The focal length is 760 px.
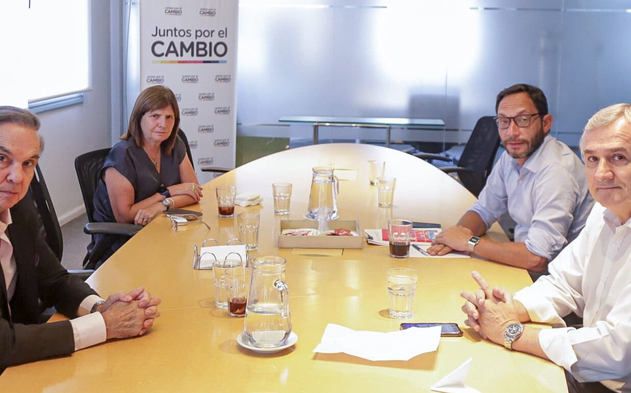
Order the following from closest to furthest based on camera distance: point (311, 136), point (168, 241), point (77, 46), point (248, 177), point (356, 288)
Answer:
point (356, 288) < point (168, 241) < point (248, 177) < point (77, 46) < point (311, 136)

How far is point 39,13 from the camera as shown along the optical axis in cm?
583

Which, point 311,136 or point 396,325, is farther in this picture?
point 311,136

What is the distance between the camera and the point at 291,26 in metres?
7.63

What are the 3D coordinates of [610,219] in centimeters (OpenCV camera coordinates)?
(78, 6, 201)

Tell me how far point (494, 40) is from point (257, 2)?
2361 mm

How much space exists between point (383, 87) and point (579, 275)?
5699 millimetres

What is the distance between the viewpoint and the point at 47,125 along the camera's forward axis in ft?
19.6

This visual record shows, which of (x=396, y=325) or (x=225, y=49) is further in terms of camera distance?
(x=225, y=49)

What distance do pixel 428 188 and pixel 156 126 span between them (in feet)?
4.67

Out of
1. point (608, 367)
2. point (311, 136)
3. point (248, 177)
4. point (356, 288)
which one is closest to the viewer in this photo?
point (608, 367)

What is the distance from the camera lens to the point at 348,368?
1.64 metres

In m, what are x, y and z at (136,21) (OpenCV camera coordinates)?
(-1.77, -1.74, 7.57)

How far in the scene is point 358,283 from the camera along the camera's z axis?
2255mm

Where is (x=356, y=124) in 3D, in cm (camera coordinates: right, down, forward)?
(38, -66, 710)

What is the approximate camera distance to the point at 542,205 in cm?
278

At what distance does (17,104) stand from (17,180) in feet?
11.6

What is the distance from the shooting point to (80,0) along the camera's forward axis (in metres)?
6.70

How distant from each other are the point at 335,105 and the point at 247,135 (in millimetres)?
952

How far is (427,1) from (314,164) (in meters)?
3.54

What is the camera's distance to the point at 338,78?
773cm

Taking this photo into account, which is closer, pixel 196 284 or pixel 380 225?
pixel 196 284

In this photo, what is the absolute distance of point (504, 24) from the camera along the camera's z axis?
750 cm
